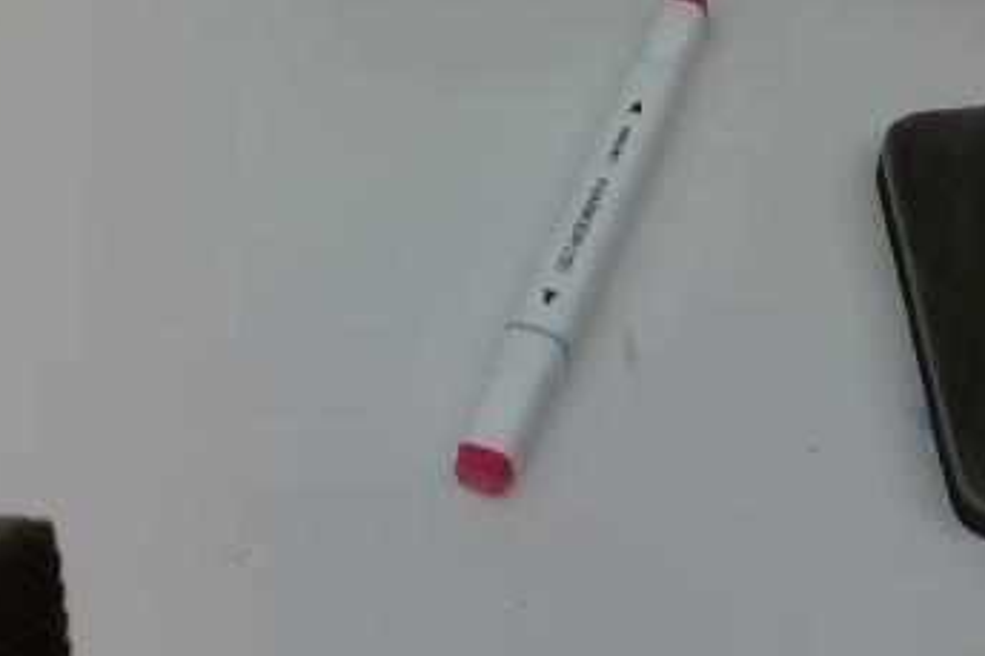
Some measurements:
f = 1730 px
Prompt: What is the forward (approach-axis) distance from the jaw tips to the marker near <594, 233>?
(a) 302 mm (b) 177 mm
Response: (a) 302 mm

